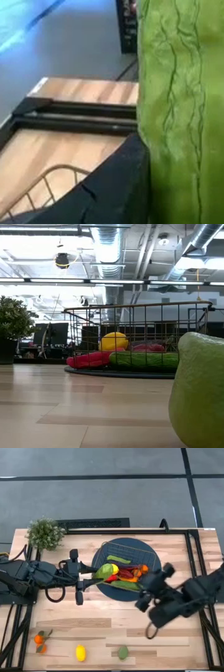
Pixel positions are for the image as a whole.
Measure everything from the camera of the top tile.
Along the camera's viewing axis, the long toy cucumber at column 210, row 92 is 9 centimetres out.
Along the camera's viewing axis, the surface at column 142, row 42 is 10 centimetres out.
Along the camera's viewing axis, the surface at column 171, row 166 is 9 centimetres out.
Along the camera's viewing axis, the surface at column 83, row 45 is 319 centimetres out.
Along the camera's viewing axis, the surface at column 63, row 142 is 75 centimetres out.
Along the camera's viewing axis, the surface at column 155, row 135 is 10 centimetres out.
